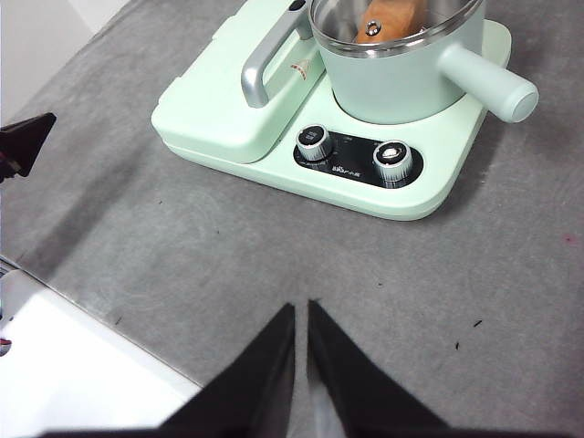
Tell me the width of the knob located at (313, 140) in the real world. Report lengths in centimeters. approximately 3.2 cm
Estimate how far from the lens the orange-brown potato located at (402, 17) is. Report lengths in centimeters. approximately 37.5 cm
Distance between the orange-brown potato located at (402, 17) and the lid located at (343, 23) please
Report lengths in centimeters. approximately 6.1 cm
